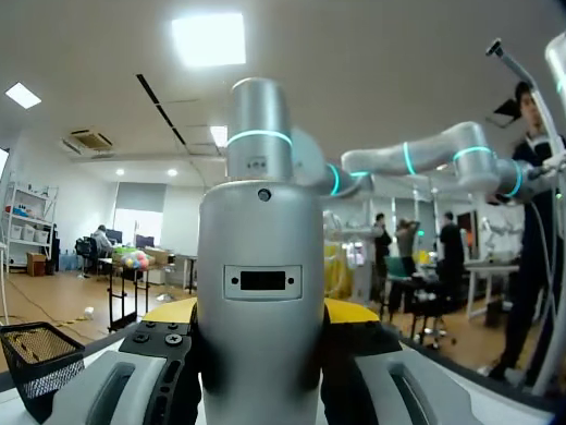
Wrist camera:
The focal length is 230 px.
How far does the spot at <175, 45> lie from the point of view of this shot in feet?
4.9
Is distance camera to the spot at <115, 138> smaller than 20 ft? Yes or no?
yes
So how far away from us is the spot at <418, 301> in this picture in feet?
6.2
